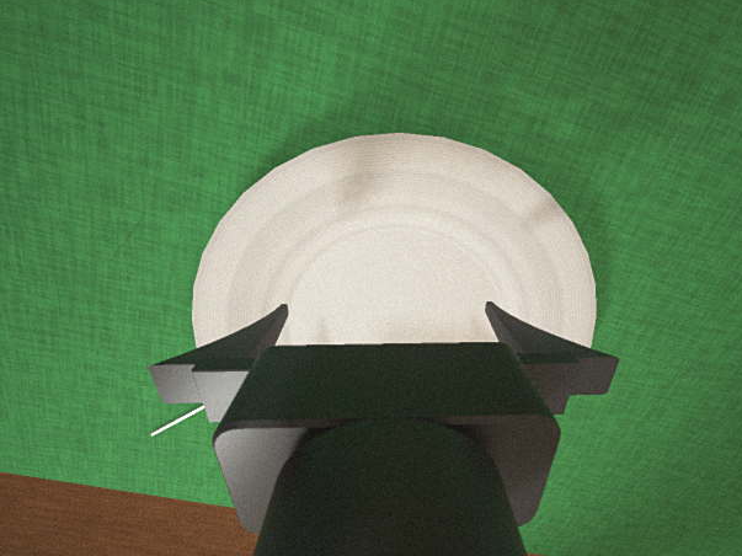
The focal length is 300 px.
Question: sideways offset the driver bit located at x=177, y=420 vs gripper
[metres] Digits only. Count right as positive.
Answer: -0.158

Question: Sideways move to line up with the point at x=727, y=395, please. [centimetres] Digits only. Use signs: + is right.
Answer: 26.3

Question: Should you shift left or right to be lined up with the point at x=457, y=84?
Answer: right

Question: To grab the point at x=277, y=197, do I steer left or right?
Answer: left

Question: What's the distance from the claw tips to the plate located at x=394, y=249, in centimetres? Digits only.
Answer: 4.7

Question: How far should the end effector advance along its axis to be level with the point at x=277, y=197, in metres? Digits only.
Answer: 0.034

